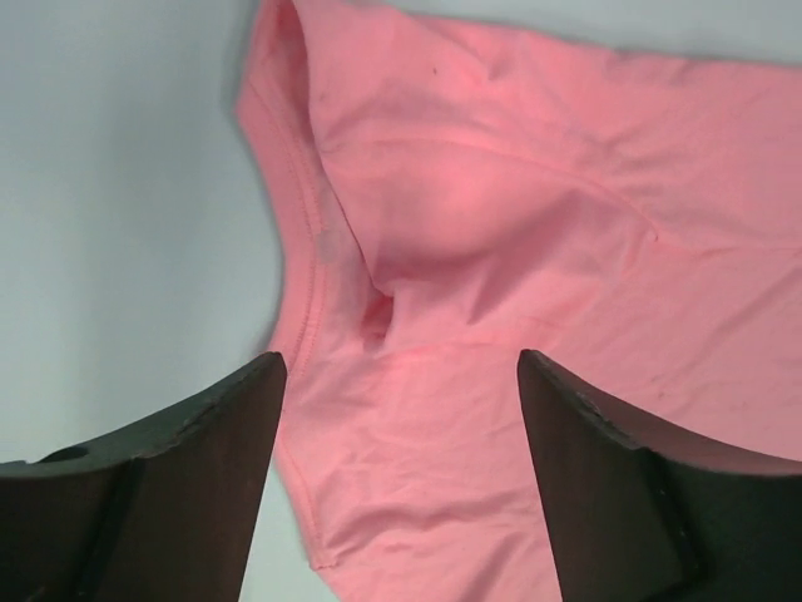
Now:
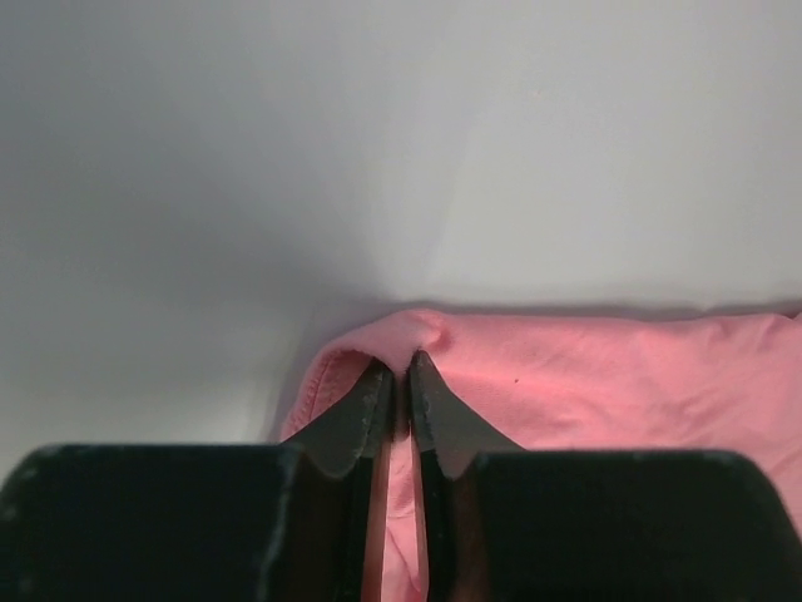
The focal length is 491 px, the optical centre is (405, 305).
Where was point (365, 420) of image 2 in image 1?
on the gripper
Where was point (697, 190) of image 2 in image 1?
out of view
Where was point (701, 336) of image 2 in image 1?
[604, 66]
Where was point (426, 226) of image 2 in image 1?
out of view
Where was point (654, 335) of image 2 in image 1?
[549, 51]
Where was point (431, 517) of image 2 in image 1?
on the gripper
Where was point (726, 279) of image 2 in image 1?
[623, 20]
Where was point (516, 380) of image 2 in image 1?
[423, 69]
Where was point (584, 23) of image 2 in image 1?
out of view
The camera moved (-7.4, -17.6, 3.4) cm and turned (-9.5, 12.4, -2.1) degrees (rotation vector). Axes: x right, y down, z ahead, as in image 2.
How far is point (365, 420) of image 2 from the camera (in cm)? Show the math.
Same point in image 1: it moves with the camera, so can't triangulate
Depth ≈ 9.2 cm
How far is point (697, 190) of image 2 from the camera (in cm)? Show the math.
Same point in image 1: out of view, so can't triangulate
Depth ≈ 18.0 cm
